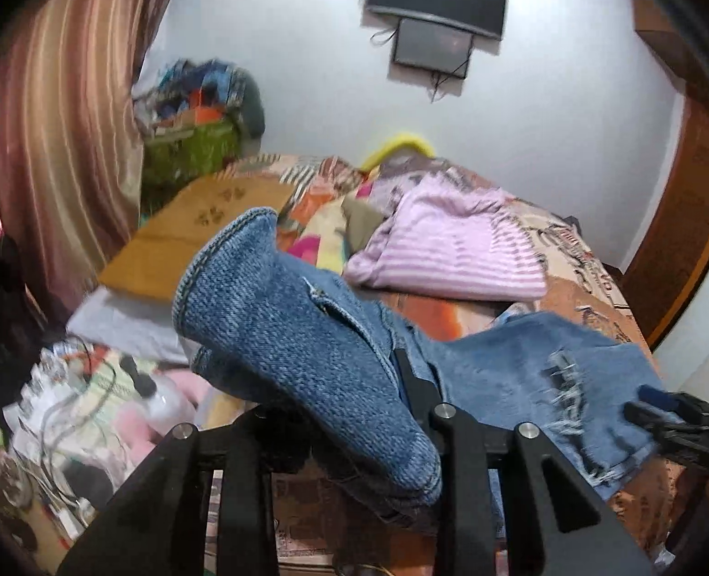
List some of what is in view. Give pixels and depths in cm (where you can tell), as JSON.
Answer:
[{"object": "striped curtain", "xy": [57, 130]}, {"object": "wooden board", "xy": [194, 239], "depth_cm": 52.2}]

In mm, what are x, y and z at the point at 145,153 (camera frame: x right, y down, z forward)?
(-1148, -739, 1088)

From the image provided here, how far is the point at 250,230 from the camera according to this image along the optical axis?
2.71 inches

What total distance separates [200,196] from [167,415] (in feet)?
2.061

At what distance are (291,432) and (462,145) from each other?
1.712 metres

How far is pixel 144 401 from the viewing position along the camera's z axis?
240mm

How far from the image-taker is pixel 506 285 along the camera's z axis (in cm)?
36.0

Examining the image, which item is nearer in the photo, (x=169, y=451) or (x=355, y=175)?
(x=169, y=451)

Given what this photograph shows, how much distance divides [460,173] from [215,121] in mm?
1239

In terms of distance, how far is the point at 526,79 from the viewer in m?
1.037

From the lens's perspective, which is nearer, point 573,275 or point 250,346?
point 250,346

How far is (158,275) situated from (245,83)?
1.314 metres

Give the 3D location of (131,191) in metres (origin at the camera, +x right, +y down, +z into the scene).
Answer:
(-1.182, -0.508, 1.067)

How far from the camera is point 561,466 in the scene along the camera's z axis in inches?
1.85

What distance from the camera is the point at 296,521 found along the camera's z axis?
15.2 cm

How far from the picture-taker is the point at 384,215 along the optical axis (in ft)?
1.753

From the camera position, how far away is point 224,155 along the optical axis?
1322mm

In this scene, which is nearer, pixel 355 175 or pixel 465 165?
pixel 355 175
